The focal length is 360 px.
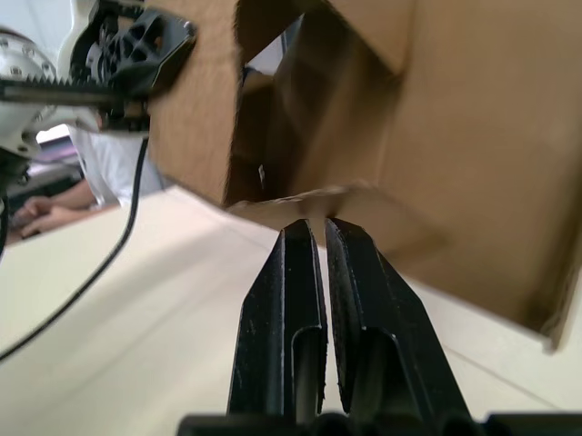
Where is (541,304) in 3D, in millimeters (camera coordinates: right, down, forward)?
(71, 25, 100)

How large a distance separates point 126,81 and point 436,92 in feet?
0.395

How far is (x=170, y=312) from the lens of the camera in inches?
13.32

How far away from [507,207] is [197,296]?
30.6cm

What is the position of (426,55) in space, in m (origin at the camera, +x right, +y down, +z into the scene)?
(0.043, -0.051, 0.113)

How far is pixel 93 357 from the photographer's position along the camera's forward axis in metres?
0.301

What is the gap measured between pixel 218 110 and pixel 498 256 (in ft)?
0.304

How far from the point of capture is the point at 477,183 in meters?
0.106

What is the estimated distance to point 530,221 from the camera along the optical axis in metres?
0.101

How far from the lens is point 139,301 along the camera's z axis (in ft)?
1.180

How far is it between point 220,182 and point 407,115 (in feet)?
0.215

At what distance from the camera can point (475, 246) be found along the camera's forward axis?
0.106 meters

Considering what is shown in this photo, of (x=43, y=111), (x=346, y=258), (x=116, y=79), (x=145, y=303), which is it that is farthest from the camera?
(x=145, y=303)

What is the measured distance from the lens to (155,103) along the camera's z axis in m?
0.144

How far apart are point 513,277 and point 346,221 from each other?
0.183 ft

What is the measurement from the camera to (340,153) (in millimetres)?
140

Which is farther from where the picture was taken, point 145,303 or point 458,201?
point 145,303

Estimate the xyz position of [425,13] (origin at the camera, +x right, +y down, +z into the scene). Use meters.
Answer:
(0.042, -0.065, 0.112)

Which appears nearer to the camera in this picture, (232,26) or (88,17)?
(232,26)

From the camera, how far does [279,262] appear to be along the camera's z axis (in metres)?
0.075

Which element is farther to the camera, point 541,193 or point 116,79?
point 116,79

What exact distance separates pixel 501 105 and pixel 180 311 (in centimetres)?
31.3

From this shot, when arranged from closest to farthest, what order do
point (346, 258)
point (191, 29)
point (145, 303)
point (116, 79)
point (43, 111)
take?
point (346, 258), point (191, 29), point (116, 79), point (43, 111), point (145, 303)
